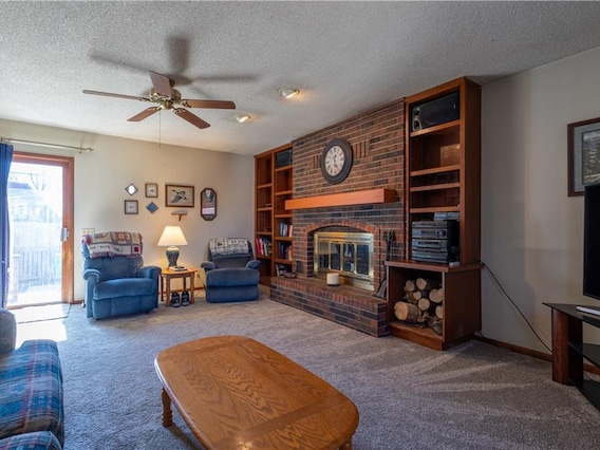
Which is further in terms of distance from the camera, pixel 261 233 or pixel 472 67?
pixel 261 233

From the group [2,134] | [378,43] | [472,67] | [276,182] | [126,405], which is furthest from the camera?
[276,182]

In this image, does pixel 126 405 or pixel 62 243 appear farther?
pixel 62 243

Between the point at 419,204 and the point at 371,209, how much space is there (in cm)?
54

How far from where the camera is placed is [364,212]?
3.77 m

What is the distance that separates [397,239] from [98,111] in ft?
12.0

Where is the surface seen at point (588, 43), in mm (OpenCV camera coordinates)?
(2106, -1324, 2371)

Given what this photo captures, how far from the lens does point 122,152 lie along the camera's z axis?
4579 mm

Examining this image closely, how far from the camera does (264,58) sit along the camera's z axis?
2.44 m

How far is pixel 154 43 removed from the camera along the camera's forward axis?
7.23ft

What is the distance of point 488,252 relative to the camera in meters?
3.00

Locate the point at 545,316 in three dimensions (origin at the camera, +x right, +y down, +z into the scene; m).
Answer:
(2.02, 0.75, 2.66)

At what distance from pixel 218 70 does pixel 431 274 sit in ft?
9.07

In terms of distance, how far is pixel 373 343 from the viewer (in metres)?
2.90

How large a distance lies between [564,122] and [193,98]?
3.31m

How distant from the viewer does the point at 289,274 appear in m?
4.64

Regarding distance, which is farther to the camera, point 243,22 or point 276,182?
point 276,182

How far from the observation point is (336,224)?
13.6 ft

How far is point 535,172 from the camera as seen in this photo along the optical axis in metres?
2.73

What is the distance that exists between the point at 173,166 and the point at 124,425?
4114 millimetres

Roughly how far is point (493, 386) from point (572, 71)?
247cm

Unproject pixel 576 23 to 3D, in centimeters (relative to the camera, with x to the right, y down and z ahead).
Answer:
(180, -132, 212)

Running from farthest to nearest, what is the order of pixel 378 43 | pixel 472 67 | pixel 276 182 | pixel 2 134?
pixel 276 182 > pixel 2 134 > pixel 472 67 > pixel 378 43
